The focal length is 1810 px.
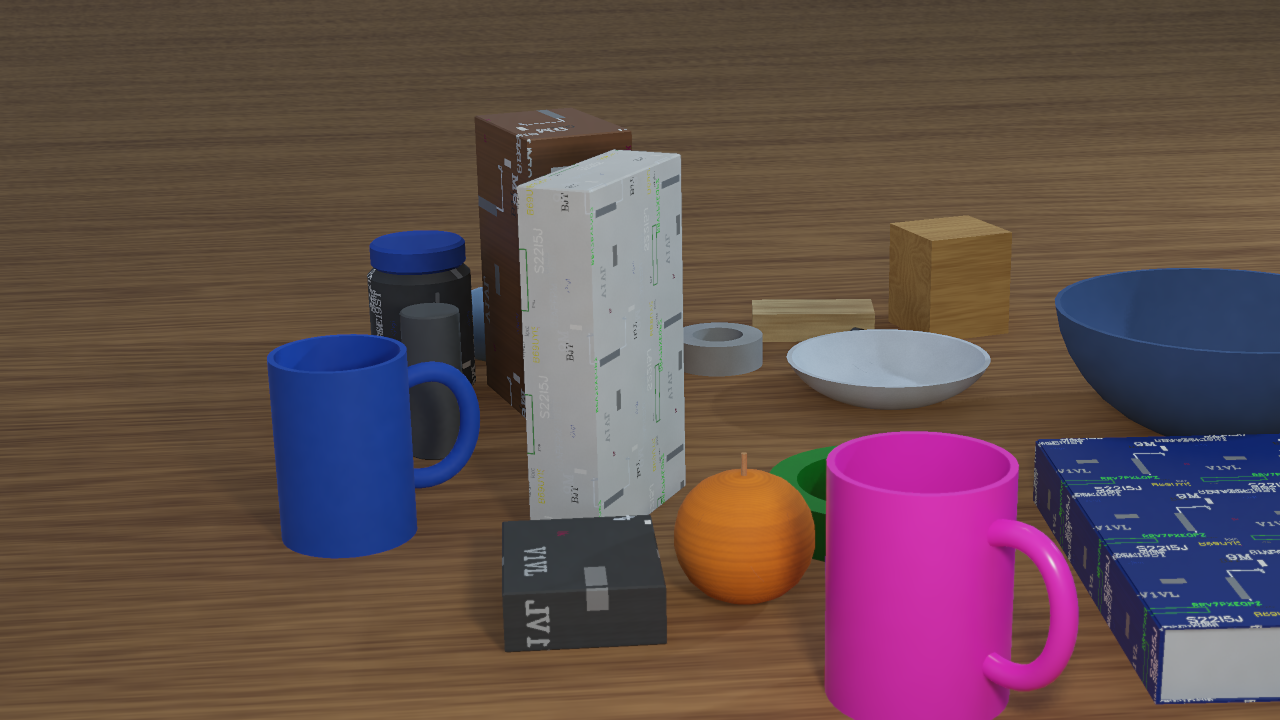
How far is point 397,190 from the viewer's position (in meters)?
1.71

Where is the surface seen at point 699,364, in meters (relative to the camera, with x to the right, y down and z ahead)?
(0.037, 0.003, 1.127)

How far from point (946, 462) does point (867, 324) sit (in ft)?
1.55

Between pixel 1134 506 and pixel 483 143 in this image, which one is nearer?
pixel 1134 506

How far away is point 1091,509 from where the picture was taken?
0.81 metres

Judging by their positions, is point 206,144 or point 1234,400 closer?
point 1234,400

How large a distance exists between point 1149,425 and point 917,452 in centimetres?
31.0

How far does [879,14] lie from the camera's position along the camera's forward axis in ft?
10.17

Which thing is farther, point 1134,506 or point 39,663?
point 1134,506

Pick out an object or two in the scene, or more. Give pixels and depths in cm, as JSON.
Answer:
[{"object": "mug", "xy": [932, 580], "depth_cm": 66.7}, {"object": "box", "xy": [603, 335], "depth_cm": 83.6}]

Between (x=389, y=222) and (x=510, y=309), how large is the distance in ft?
1.81

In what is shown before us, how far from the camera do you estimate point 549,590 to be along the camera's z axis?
75.3 centimetres

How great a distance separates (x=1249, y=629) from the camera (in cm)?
69.7

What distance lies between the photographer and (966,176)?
1.72m

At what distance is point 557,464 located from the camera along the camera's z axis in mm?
855

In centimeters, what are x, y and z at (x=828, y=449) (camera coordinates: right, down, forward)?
(9.6, 4.5, 92.2)

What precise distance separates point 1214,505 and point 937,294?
0.39 m

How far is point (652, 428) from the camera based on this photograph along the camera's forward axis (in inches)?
35.31
